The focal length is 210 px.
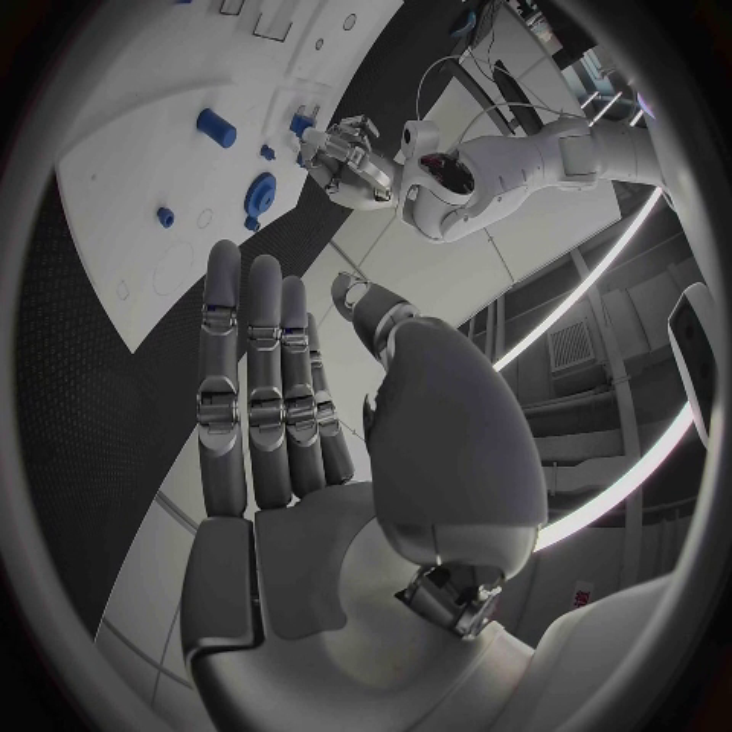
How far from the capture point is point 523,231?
110.6 centimetres

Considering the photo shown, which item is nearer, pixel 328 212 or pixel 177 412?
pixel 177 412

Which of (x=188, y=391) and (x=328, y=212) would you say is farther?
(x=328, y=212)

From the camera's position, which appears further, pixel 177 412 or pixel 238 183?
pixel 177 412

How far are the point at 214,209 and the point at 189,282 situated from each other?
9.4 centimetres

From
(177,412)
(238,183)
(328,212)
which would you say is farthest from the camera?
(328,212)

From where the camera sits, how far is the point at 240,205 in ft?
0.763

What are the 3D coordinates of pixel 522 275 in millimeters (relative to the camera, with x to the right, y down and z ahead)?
(1249, -561, 1235)

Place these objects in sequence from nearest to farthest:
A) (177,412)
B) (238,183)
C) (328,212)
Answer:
(238,183)
(177,412)
(328,212)

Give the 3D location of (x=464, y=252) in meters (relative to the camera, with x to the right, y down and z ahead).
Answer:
(0.811, -0.709, 1.390)

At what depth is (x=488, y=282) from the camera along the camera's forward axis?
1.408m

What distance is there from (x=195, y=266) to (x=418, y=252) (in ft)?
5.390

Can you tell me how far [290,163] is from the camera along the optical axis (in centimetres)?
27.1

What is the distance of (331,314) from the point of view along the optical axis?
1.728 m

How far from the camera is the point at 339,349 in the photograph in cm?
173.5

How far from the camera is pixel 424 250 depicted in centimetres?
153.2

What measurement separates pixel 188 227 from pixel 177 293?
0.282 ft

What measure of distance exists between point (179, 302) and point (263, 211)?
0.171m

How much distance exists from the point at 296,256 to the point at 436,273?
124.2 cm

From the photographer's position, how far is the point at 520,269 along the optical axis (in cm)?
123.8

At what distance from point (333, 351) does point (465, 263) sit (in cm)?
124.3

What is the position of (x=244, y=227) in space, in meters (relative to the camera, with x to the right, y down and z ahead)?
(-0.192, -0.185, 0.283)

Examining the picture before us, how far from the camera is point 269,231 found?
1.270 feet
